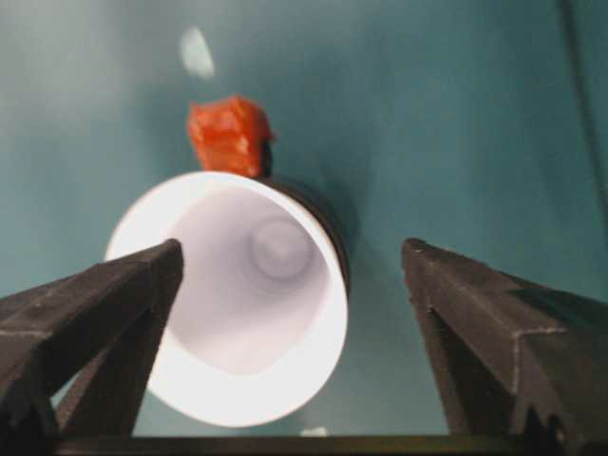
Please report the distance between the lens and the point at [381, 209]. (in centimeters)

It's about 25.9 centimeters away.

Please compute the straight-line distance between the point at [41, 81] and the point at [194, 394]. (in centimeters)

I get 15.6 centimeters.

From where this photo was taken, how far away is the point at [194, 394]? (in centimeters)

Around 19.7 centimeters.

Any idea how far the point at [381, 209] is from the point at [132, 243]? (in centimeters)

Around 11.3 centimeters.

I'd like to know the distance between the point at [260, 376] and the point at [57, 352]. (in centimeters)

Straight line: 14.1 centimeters.

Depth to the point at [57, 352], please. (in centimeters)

Looks like 6.9 centimeters.

